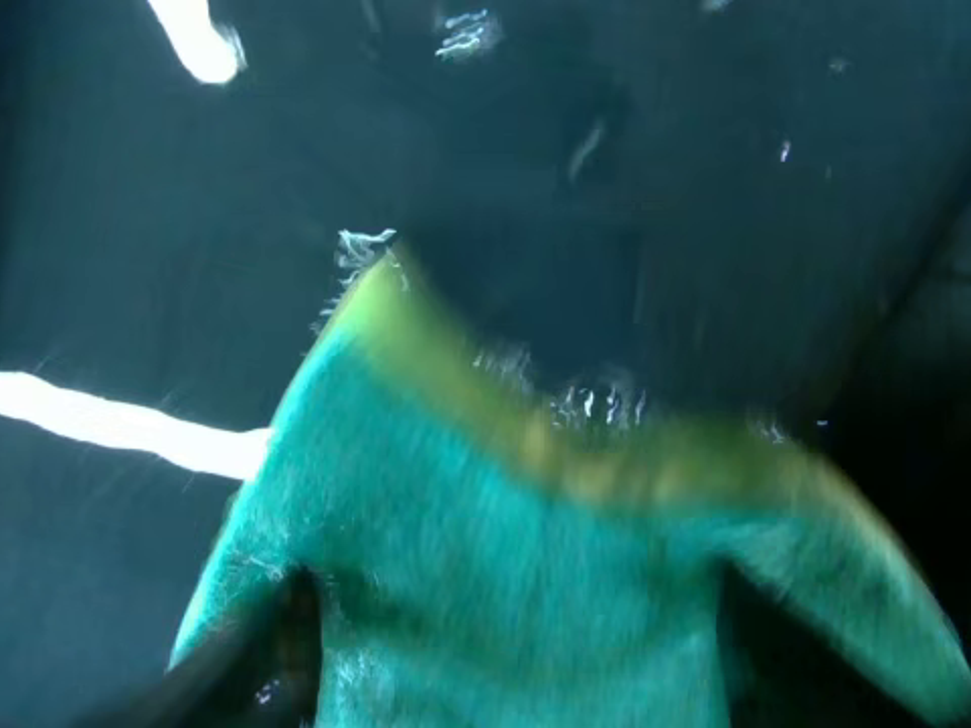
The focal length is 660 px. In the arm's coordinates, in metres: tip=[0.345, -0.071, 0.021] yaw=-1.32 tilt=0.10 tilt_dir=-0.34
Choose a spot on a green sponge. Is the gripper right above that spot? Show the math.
Green sponge: pixel (539, 567)
Spot straight below the gripper: (513, 593)
Error right in the picture ≈ 0.004 m
Error up in the picture ≈ 0.004 m
Picture right, in the arm's axes = (cos(yaw), sin(yaw)) = (cos(-1.32), sin(-1.32)) = (0.248, -0.969)
Picture up, in the arm's axes = (-sin(yaw), cos(yaw)) = (0.969, 0.248)
Move = error right × picture right + error up × picture up = 0.004 × (0.248, -0.969) + 0.004 × (0.969, 0.248) = (0.005, -0.003) m
Target = tip + move = (0.345, -0.071) + (0.005, -0.003) = (0.350, -0.074) m
Length of the move = √(0.005² + (-0.003)²) = 0.006 m
Lined up (within 0.02 m)? 0.006 < 0.02, so yes
